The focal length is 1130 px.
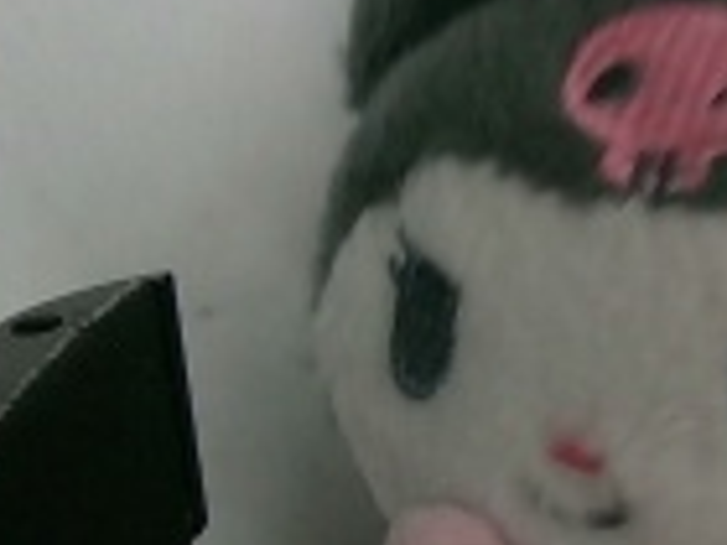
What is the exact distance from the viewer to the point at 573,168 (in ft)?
0.269

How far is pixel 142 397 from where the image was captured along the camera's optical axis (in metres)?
0.090

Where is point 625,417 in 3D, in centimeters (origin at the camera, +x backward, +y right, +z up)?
(-7.8, 1.8, -1.0)

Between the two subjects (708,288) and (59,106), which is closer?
(708,288)

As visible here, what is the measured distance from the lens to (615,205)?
0.079 metres

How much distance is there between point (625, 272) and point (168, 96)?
0.276ft

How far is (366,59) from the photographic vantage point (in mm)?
117

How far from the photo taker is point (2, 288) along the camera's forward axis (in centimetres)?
14.7

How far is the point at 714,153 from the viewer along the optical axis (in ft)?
0.255

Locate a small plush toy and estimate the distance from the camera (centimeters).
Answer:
(688, 402), 7.6 centimeters

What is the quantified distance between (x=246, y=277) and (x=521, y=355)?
64 mm

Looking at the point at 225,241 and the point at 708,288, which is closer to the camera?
the point at 708,288

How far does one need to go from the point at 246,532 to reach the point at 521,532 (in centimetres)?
5.9

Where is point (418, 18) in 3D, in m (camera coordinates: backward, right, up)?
(-0.113, 0.006, 0.025)

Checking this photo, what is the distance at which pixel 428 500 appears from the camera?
0.085 meters

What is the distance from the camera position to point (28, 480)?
0.248 ft

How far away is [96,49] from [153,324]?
0.069m
